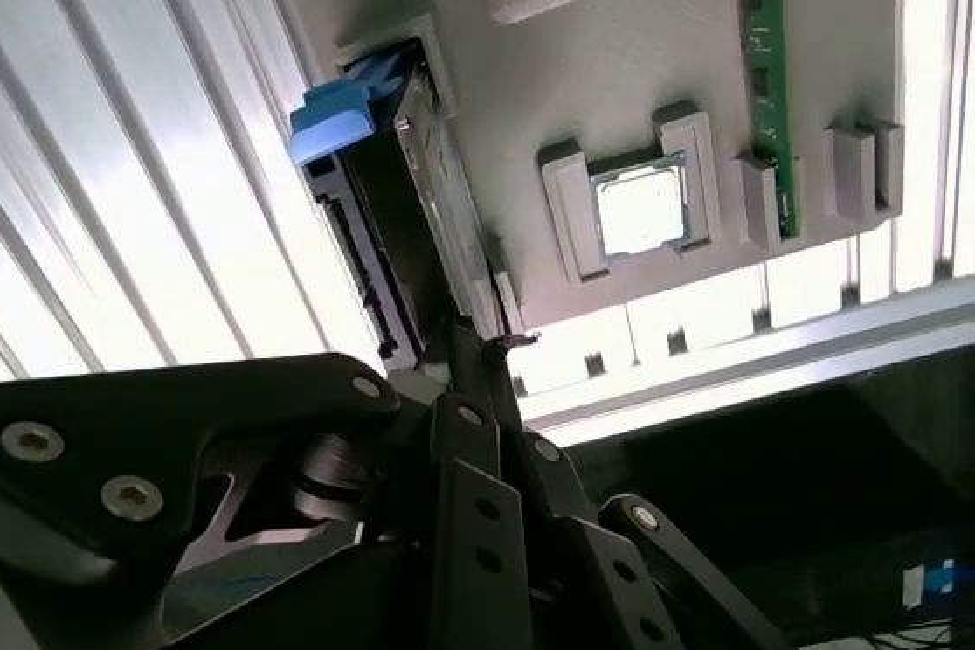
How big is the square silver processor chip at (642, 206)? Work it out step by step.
Actual size ≈ 3.4 cm
Edges: (599, 213), (686, 200)
Apparent size = √((686 − 599)² + (213 − 200)²) = 88 px
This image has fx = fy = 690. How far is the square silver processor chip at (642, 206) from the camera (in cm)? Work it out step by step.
Depth = focal length × actual size / apparent size = 690 × 3.4 / 88 = 26.7 cm
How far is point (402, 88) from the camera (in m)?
0.162
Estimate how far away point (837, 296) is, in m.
0.313
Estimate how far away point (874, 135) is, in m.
0.252
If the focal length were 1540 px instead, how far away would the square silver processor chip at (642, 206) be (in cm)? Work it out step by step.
Depth = focal length × actual size / apparent size = 1540 × 3.4 / 88 = 59.5 cm
